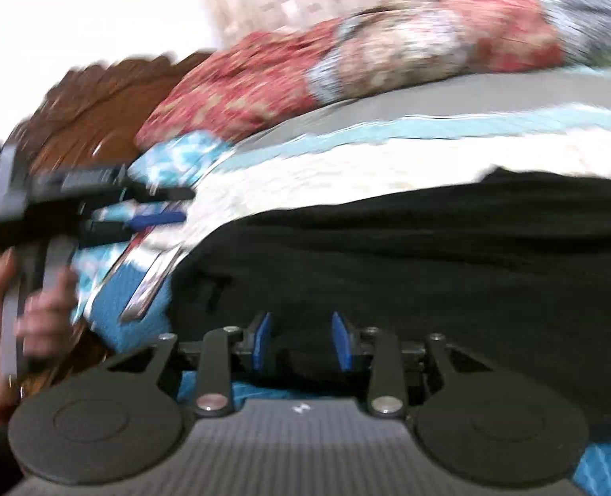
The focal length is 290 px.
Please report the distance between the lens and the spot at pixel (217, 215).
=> Close to 19.4 in.
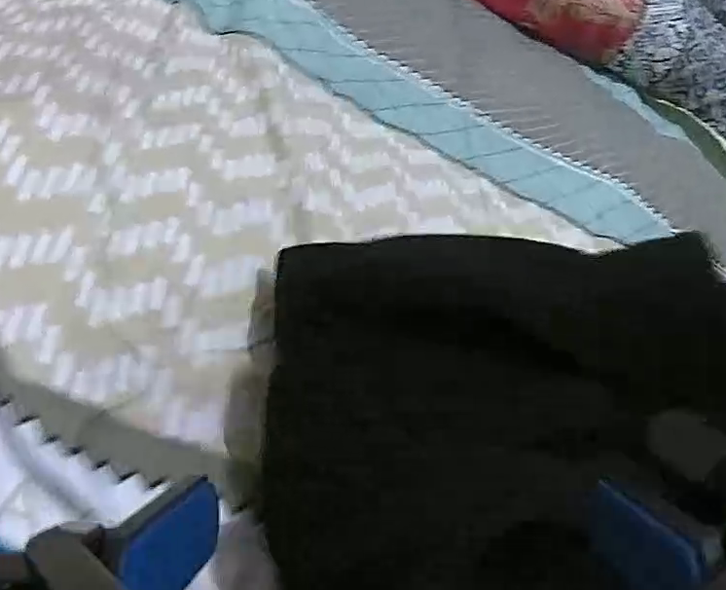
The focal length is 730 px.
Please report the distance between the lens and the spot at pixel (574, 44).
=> Close to 28.5 in.
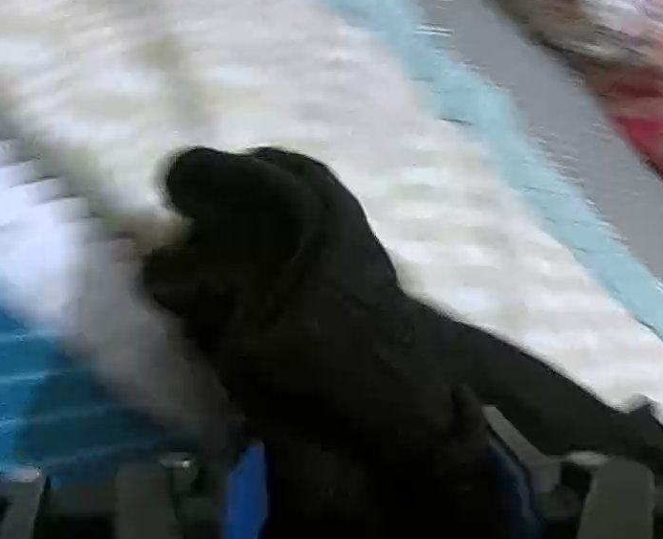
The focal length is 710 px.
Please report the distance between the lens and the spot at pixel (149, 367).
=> Close to 7.7 in.
